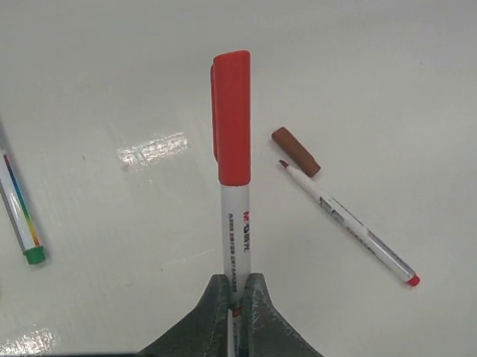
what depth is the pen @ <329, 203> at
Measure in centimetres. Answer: 27.8 cm
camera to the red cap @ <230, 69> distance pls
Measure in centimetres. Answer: 11.9 cm
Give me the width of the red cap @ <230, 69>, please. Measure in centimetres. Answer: 1.2 cm
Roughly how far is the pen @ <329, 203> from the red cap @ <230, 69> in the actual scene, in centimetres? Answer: 17.2 cm
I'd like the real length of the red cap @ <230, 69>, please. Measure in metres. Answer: 0.041 m
